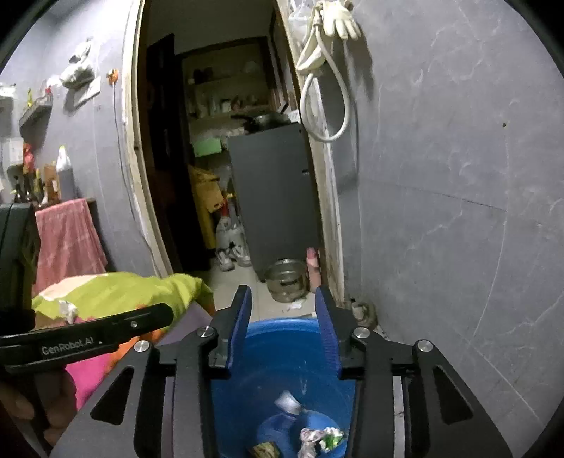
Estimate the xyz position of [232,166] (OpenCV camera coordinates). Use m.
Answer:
(-0.245, -0.352, 1.053)

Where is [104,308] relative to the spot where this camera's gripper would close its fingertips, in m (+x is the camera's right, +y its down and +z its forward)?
(-0.297, 0.088, 0.131)

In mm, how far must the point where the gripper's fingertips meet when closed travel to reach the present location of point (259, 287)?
1145

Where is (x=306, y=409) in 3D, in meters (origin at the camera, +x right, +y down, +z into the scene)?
(0.060, 0.393, 0.370)

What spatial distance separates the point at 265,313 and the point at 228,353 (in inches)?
39.03

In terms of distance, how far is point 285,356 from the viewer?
1.130 feet

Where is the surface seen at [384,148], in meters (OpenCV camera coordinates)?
(0.303, -0.250, 0.540)

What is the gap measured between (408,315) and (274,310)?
24.95 inches

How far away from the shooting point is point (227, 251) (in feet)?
5.300

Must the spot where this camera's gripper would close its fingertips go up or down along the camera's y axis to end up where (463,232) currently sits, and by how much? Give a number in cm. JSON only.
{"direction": "up", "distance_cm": 4.2}

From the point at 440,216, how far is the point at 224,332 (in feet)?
1.610

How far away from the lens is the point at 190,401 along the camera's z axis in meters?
0.046

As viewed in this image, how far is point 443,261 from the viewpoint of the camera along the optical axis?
39.2 cm

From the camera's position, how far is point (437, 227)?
1.316 feet

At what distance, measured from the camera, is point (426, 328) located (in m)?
0.468

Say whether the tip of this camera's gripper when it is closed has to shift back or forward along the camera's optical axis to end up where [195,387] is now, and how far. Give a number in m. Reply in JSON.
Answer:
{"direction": "back", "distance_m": 0.078}

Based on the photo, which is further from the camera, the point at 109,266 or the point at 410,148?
the point at 109,266

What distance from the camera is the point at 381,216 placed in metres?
0.652

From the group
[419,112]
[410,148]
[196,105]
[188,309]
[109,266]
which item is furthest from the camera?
[196,105]

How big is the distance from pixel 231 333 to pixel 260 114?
1393 mm

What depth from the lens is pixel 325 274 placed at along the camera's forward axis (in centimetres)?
97.7

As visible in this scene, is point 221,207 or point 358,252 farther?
point 221,207

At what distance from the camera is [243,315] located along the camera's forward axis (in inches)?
3.74

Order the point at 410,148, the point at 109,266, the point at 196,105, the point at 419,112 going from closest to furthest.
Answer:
the point at 419,112 → the point at 410,148 → the point at 109,266 → the point at 196,105

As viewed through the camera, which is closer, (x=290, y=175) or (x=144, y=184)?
(x=144, y=184)

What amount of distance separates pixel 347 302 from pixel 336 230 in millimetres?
350

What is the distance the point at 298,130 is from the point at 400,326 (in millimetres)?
1033
